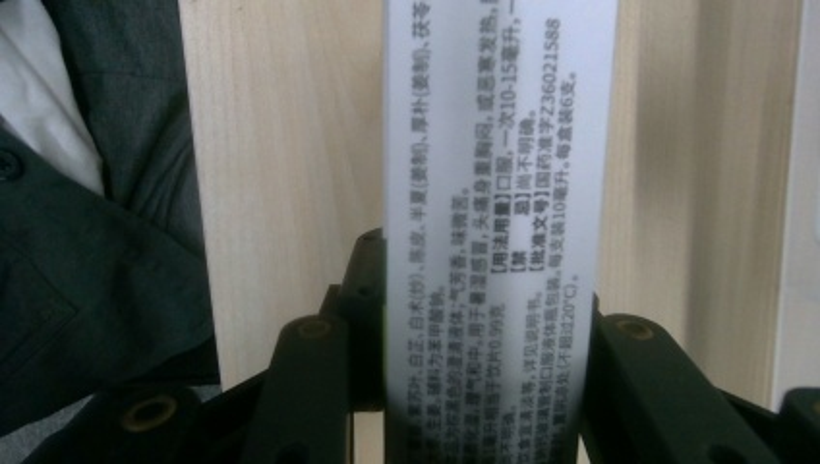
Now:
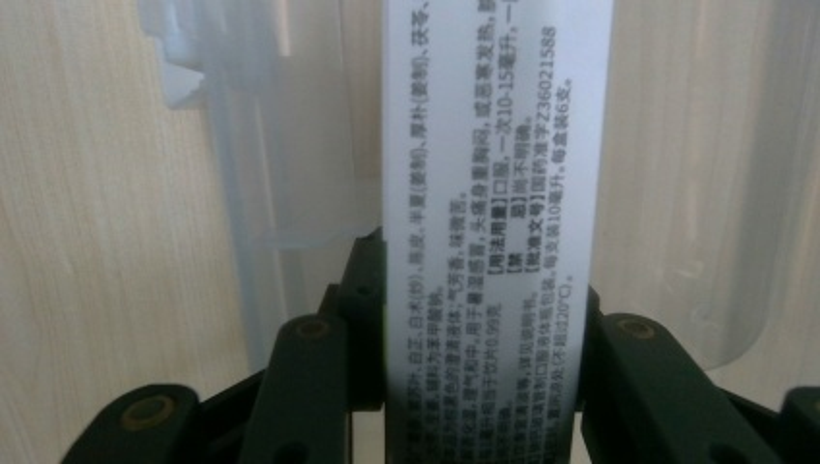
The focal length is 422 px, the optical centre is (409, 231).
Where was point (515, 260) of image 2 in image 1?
moved
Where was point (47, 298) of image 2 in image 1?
hidden
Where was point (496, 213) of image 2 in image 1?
moved
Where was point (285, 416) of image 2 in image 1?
on the gripper
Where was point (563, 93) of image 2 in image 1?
moved
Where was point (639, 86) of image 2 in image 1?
out of view
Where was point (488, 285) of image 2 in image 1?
moved
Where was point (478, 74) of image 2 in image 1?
moved
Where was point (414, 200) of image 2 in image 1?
moved
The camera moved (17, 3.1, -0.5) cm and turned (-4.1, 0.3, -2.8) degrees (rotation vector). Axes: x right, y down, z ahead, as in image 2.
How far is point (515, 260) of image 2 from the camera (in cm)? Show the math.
Match in image 1: it moved, so can't triangulate
Depth by eye ≈ 6.4 cm
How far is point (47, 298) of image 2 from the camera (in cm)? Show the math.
Match in image 1: hidden, so can't triangulate
Depth by eye ≈ 18.8 cm
